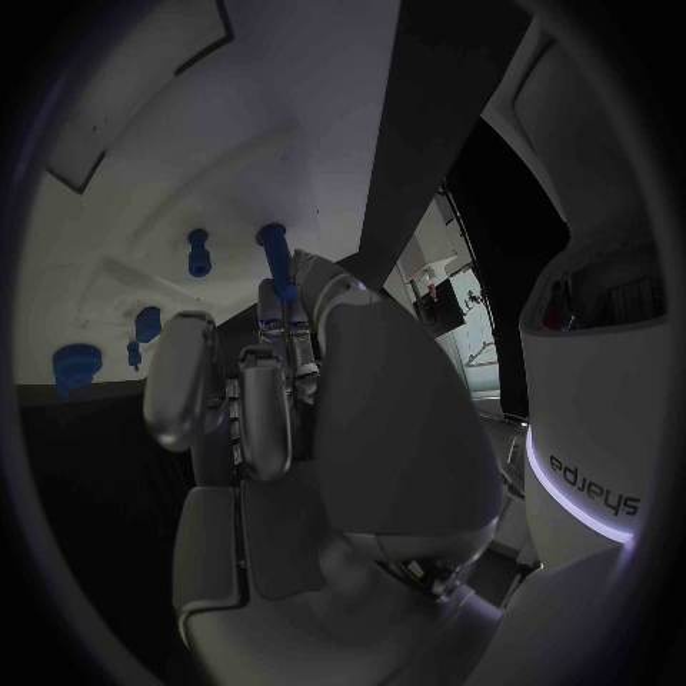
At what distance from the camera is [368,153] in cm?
10.2

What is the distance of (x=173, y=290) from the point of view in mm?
116

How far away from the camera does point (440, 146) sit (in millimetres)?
112

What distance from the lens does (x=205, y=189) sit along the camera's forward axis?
0.226ft

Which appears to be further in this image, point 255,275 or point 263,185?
point 255,275

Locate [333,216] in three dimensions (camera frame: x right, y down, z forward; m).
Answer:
(-0.003, -0.086, 0.150)

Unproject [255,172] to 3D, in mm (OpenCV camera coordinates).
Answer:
(-41, -69, 77)

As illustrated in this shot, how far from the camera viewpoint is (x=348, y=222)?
167 mm

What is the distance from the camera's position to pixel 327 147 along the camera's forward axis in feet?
0.289

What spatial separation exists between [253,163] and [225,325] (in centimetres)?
20.8

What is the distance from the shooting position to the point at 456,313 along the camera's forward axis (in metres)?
1.499

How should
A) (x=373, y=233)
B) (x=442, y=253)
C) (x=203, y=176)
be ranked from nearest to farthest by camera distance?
(x=203, y=176) → (x=373, y=233) → (x=442, y=253)

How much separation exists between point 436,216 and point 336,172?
5.823 feet

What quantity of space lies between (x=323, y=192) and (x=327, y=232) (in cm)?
4.8

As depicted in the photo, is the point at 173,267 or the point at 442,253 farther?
the point at 442,253

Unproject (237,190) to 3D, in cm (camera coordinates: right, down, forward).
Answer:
(-5.2, -6.4, 8.1)

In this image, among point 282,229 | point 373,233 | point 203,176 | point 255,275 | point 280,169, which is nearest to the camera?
point 203,176

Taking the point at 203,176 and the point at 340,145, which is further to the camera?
the point at 340,145

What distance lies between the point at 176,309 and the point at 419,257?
156.1 cm

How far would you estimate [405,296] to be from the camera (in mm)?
1592

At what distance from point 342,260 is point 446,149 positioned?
0.513 ft

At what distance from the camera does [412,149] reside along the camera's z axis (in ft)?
0.360

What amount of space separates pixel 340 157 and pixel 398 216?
4.76 inches
